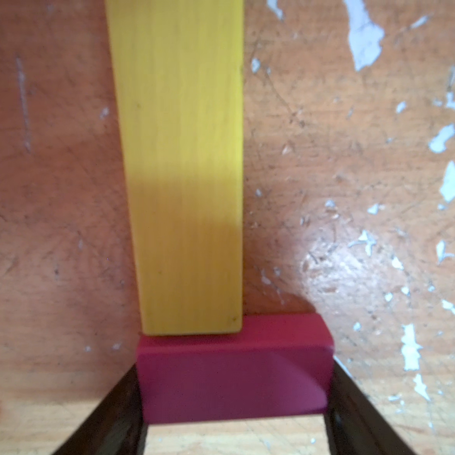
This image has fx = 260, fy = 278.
| horizontal and vertical TCP correction for the yellow bar at x=184, y=160 (m) | left by 0.012, then up by 0.073 |
| gripper tip distance to the magenta block at x=231, y=372 (m) | 0.019 |
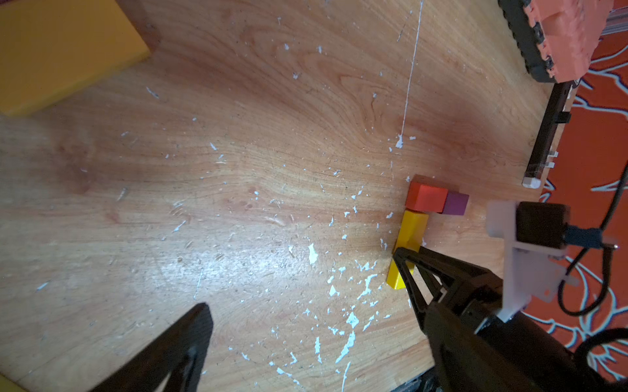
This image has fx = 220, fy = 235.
| horizontal and vertical TCP correction for the big yellow-orange block at x=61, y=50 (m) | left by 0.106, then up by 0.095 |
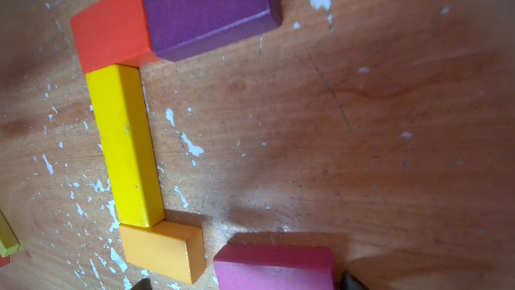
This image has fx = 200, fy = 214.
| horizontal and vertical TCP correction for the magenta block at x=277, y=284 (m) | right by 0.014, then up by 0.001 |
